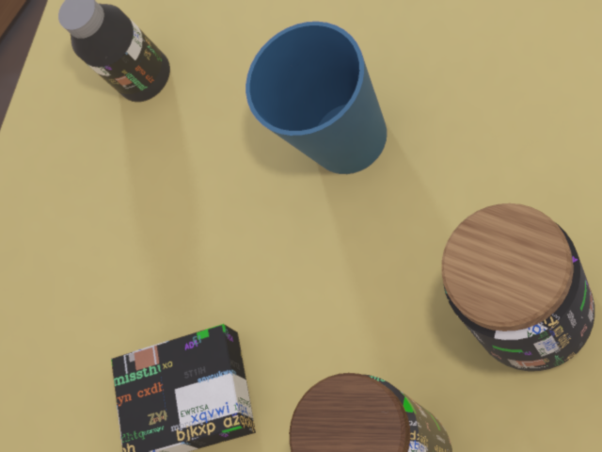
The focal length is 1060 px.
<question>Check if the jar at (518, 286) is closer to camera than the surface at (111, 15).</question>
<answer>yes</answer>
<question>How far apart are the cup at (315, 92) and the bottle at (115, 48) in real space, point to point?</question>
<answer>6.0 in</answer>
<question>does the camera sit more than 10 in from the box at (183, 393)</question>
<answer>yes</answer>
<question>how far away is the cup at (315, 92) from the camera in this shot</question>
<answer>29.6 in</answer>
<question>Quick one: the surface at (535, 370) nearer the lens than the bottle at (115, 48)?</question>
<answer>yes</answer>
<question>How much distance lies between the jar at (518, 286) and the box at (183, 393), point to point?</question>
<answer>10.1 in</answer>
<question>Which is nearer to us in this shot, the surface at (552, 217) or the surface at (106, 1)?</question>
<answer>the surface at (552, 217)</answer>
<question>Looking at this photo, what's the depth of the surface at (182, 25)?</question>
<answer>33.5 in</answer>
